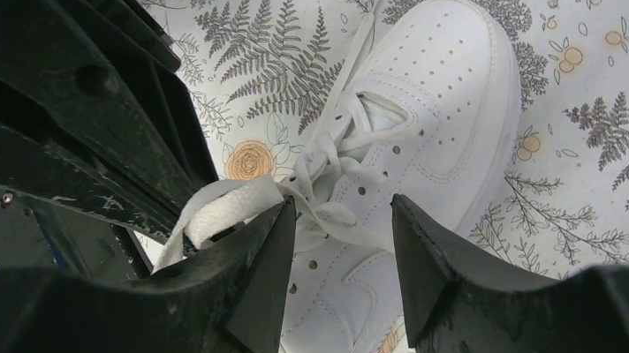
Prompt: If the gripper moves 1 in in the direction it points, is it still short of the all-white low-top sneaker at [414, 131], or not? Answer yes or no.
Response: yes

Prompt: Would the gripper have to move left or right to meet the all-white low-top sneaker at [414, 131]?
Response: It's right for the all-white low-top sneaker at [414, 131].

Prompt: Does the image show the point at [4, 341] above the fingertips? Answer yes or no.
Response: No.

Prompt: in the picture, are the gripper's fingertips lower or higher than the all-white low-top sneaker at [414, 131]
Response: In the picture, the gripper's fingertips appear lower than the all-white low-top sneaker at [414, 131].

